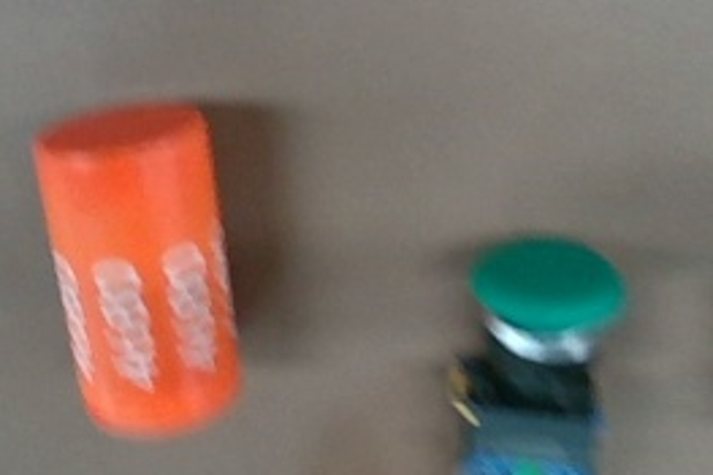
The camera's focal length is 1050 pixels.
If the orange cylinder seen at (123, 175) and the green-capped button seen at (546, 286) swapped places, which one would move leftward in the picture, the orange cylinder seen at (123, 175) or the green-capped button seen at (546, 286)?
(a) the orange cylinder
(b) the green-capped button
b
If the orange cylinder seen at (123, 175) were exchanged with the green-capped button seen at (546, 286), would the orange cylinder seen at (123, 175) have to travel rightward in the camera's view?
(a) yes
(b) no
a
